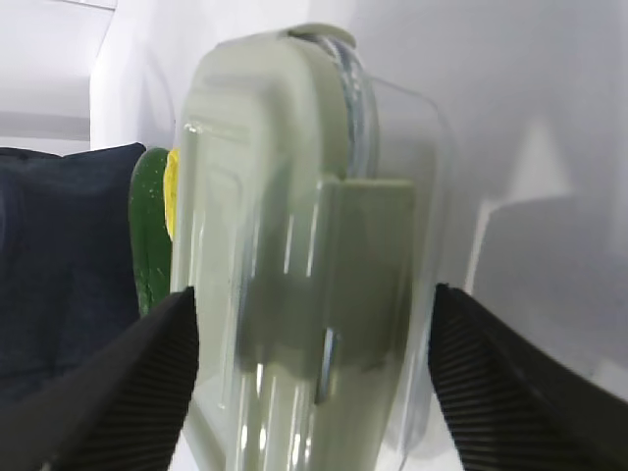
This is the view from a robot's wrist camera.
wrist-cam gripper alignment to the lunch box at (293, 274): 4 mm left, then 17 mm up.
